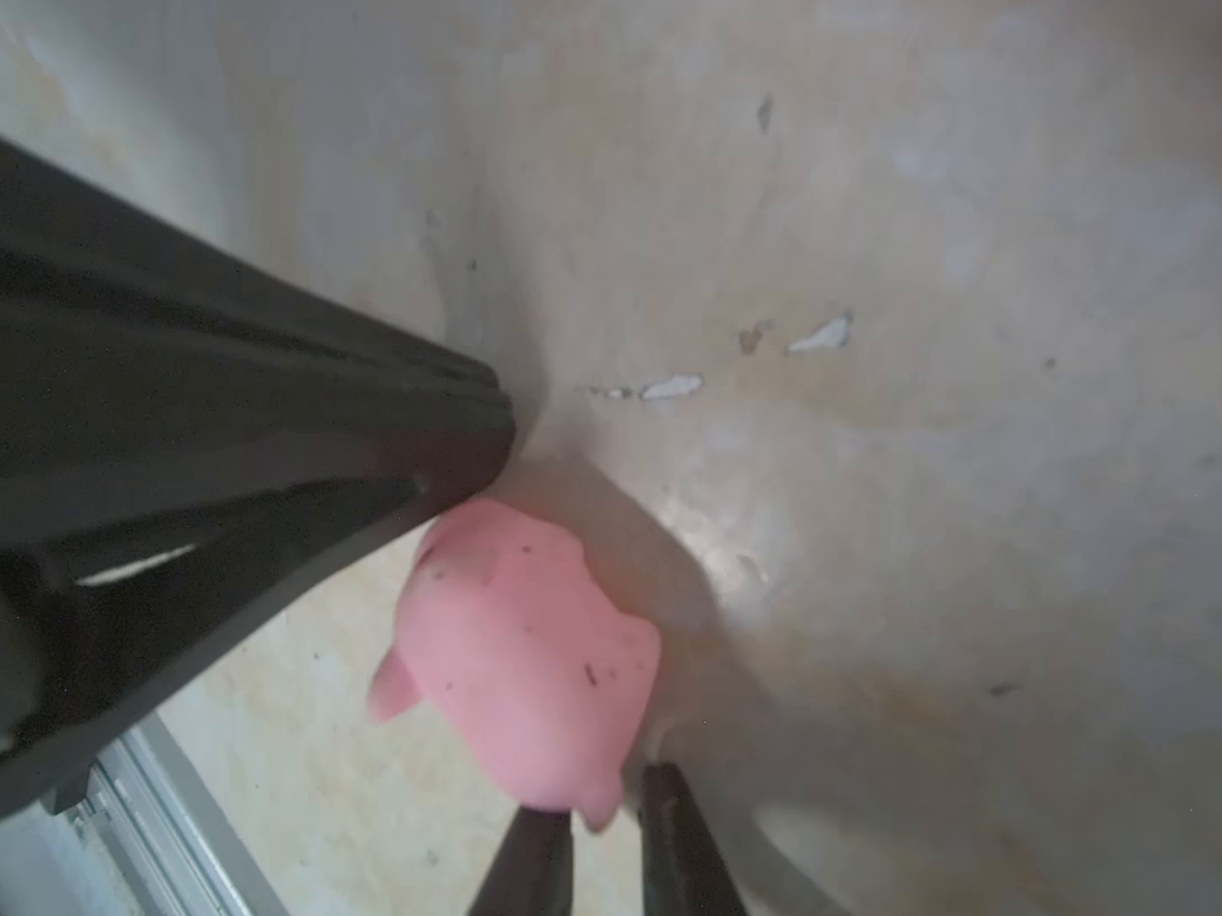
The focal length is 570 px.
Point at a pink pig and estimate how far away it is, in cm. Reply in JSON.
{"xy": [516, 646], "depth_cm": 7.7}
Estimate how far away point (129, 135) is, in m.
0.146
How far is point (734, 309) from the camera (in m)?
0.078
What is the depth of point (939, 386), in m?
0.068
